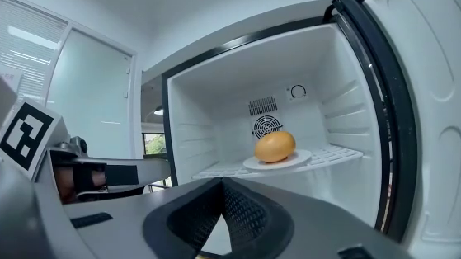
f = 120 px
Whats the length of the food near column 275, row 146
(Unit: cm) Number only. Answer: 9.0
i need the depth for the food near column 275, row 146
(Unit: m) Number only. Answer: 0.238
